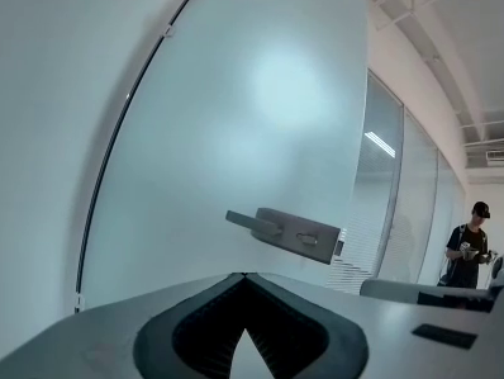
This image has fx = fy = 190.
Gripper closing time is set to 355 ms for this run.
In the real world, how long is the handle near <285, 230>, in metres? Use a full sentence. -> The actual length of the handle near <285, 230> is close to 0.228 metres.
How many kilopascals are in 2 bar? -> 2 bar is 200 kPa.
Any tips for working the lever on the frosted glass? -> Grip the lever gently, turn it smoothly, and avoid knocking the gripper against the glass.
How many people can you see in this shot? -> I can see one person.
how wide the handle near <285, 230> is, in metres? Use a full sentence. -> Side to side, the width of the handle near <285, 230> is about 0.071 metres.
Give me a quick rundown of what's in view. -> A frosted glass panel with a metal lever and lock body fills most of the view, with the dark gripper fingers at the bottom. More glass panels run along a white wall on the right. Further back, someone in a dark cap and dark clothes is holding something.
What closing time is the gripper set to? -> The gripper closing time is set to 355 ms.
